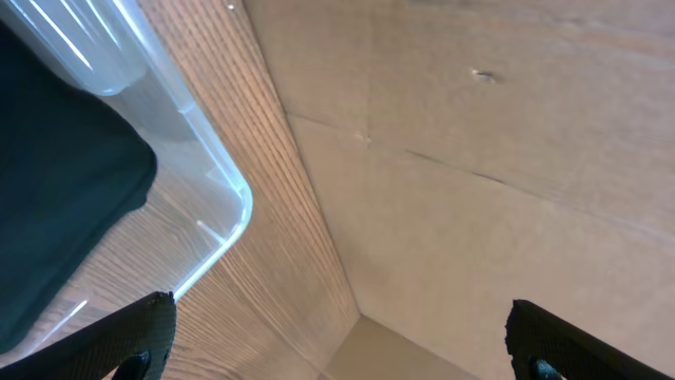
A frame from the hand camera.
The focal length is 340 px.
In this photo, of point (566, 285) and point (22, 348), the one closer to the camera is point (22, 348).
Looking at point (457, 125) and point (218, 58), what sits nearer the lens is point (457, 125).
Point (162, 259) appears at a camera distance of 0.34 m.
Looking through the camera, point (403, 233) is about 0.44 m away.
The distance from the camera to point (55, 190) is 0.24 m.
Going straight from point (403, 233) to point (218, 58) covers 0.29 m.
